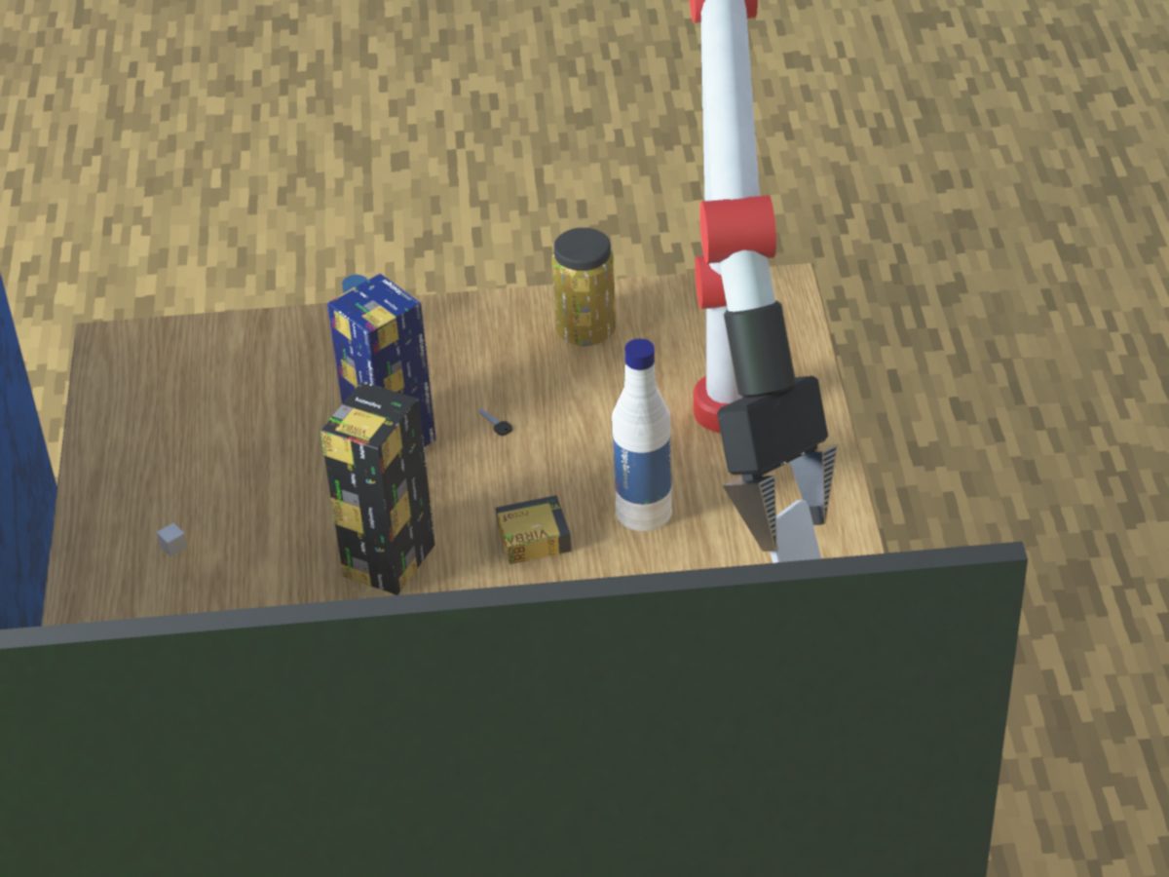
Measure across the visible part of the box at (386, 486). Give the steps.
Physical span ≈ 10.5 cm
Endpoints: (330, 493), (428, 482)
Span in pixels = √((428 − 330)² + (493 − 482)²) = 99 px
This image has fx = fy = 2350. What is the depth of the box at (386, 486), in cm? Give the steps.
Distance from the camera = focal length × physical span ÷ span in pixels = 2350 × 10.5 ÷ 99 = 249.2 cm
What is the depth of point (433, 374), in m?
2.689
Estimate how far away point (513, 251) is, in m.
4.144
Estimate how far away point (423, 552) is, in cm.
246.4
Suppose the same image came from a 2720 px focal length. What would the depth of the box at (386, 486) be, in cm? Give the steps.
Distance from the camera = focal length × physical span ÷ span in pixels = 2720 × 10.5 ÷ 99 = 288.5 cm
